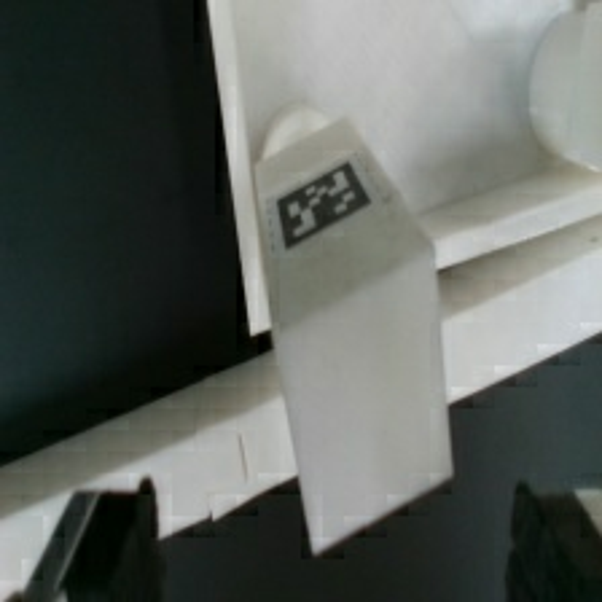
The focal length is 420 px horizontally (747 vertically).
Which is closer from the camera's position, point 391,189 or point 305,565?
point 391,189

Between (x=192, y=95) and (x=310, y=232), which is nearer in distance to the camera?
(x=310, y=232)

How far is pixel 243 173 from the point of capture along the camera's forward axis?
0.485 feet

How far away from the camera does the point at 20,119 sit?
162 mm

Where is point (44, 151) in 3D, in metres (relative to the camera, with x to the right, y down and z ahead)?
(-0.101, -0.032, 0.165)

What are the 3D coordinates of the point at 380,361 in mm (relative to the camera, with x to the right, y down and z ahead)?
(14, 7, 77)

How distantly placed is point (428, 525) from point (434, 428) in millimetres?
147

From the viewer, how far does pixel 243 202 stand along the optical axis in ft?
0.49

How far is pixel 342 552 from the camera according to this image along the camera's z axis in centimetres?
21.0

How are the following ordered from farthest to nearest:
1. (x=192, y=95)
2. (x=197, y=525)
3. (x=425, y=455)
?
(x=197, y=525) > (x=192, y=95) > (x=425, y=455)

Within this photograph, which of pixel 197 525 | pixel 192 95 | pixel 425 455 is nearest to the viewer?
pixel 425 455

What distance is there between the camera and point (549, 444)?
0.21 meters

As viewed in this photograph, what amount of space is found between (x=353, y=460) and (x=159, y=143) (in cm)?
12.4

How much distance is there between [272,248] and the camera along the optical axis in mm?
96

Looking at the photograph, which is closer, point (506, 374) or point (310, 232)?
point (310, 232)

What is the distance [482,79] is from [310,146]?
0.09 metres

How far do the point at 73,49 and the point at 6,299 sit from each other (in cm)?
6.4

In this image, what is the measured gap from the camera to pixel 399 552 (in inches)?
8.43

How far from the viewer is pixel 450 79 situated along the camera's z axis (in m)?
0.17

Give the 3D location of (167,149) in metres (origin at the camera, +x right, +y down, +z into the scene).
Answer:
(-0.055, -0.033, 0.170)

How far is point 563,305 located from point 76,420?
0.20 metres

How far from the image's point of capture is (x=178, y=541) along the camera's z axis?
19.9 centimetres
